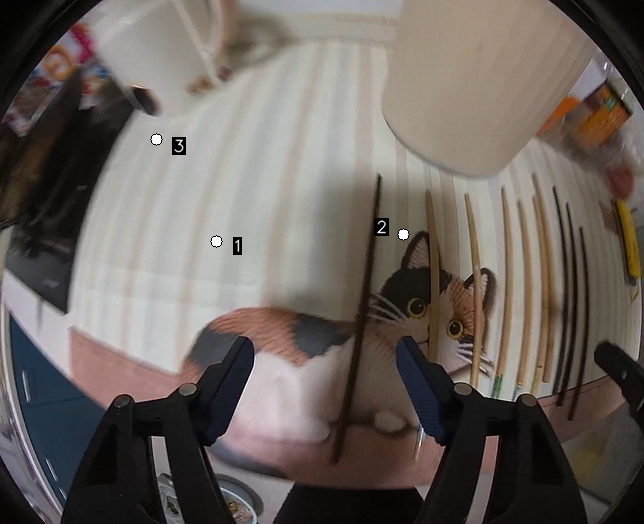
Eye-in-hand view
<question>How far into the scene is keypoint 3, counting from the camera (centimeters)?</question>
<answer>20.9 cm</answer>
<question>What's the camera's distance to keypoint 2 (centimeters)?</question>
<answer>17.3 cm</answer>
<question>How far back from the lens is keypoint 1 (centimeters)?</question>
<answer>17.9 cm</answer>
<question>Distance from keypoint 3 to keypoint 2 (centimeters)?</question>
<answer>29.1 cm</answer>
